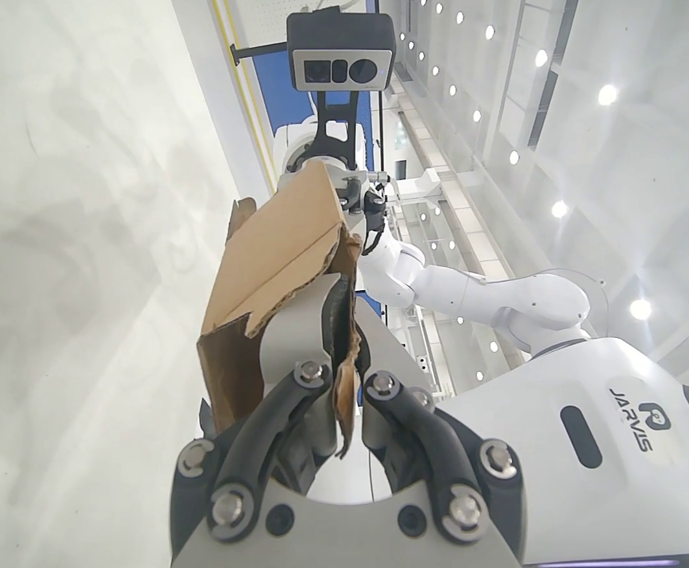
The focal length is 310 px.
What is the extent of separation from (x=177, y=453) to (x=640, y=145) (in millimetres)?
4978

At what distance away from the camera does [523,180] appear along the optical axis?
16.969ft

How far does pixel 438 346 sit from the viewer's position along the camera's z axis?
560.4 cm

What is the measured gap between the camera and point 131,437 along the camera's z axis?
0.252 meters

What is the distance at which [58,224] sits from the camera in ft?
0.696

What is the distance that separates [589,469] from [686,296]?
14.885 ft

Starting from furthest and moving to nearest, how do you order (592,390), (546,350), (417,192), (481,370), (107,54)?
(417,192) > (481,370) > (546,350) > (592,390) > (107,54)

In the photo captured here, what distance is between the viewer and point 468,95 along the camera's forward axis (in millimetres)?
5994

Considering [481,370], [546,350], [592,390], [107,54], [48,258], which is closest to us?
[48,258]

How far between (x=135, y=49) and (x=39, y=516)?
16.31 inches

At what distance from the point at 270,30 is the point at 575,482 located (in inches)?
121.03

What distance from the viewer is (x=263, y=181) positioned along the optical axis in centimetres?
296.6

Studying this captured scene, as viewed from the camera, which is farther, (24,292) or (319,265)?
(24,292)

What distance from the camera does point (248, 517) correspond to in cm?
5.5

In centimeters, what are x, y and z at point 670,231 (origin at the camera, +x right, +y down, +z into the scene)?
(362.5, -59.9, 319.3)

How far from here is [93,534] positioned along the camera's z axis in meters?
0.193

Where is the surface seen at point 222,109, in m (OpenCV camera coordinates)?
(-0.838, -1.199, 2.171)

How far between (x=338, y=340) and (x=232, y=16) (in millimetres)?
3083

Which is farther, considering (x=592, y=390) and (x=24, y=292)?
(x=592, y=390)

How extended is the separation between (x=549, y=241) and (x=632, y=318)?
1621 millimetres

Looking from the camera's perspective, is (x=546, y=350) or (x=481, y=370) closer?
(x=546, y=350)

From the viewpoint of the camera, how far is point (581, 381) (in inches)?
13.94

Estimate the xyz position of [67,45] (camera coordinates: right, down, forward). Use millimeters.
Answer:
(-214, -186, 229)
